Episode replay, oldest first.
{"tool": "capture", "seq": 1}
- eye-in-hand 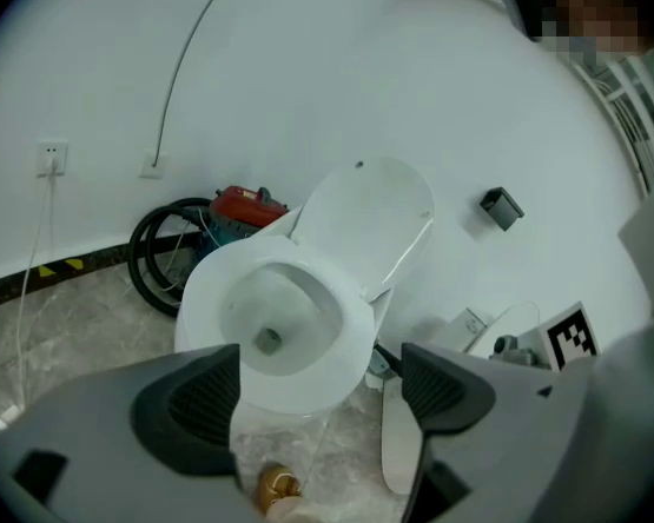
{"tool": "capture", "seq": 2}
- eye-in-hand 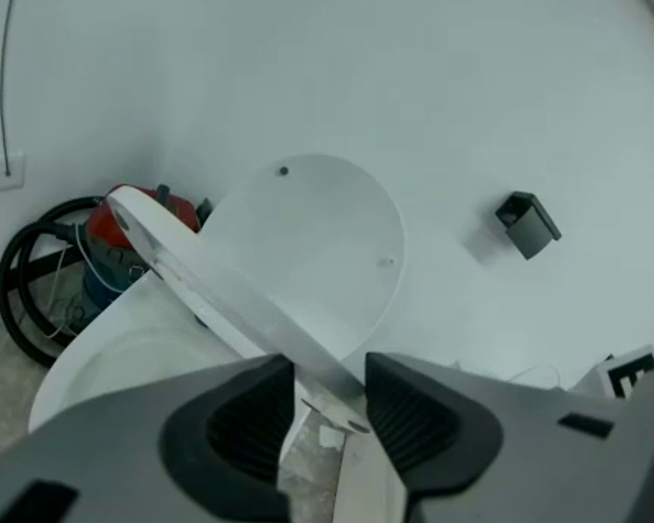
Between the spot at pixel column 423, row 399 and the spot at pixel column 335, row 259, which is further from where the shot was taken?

The spot at pixel column 335, row 259

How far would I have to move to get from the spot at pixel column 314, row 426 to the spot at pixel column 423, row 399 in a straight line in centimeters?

97.4 cm

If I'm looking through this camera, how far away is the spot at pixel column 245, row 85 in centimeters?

60.8 cm

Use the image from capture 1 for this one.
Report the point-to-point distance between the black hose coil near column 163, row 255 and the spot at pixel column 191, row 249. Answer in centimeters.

14.4 cm

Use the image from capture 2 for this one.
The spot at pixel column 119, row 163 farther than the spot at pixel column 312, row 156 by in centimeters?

17.7 cm

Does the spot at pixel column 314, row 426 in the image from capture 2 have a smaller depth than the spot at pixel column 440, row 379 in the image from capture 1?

Nope

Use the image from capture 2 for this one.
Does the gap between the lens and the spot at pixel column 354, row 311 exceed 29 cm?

Yep

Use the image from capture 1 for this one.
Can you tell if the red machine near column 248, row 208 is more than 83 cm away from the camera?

Nope

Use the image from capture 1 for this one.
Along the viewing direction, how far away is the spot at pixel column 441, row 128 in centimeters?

62.5 cm

